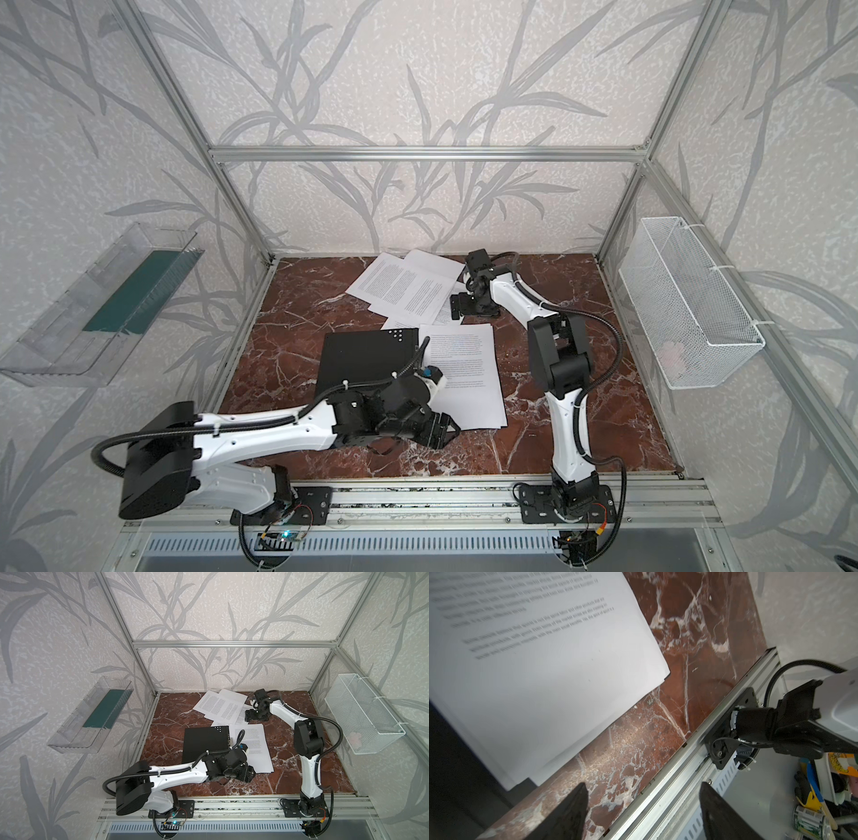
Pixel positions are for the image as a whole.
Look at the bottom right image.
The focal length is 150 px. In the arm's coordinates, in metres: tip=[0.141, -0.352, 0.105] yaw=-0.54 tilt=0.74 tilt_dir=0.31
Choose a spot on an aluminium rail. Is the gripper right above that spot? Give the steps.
Aluminium rail: at (672, 780)
Going straight down, the gripper lands at: (598, 757)
Offset right in the image ≈ 0.116 m
Offset up in the image ≈ -0.049 m
Image right, in the arm's axes = (cos(yaw), sin(yaw)) = (cos(-0.54), sin(-0.54)) = (0.858, -0.514)
Image up, in the arm's axes = (-sin(yaw), cos(yaw)) = (0.514, 0.858)
Move = offset right × image right + offset up × image up = 0.116 × (0.858, -0.514) + (-0.049) × (0.514, 0.858) = (0.074, -0.102) m
Goal = tip + move = (0.141, -0.352) + (0.074, -0.102) = (0.215, -0.454) m
Length of the move = √(0.074² + (-0.102)²) = 0.126 m
Lined up (within 0.02 m)? 0.126 ≥ 0.02, so no
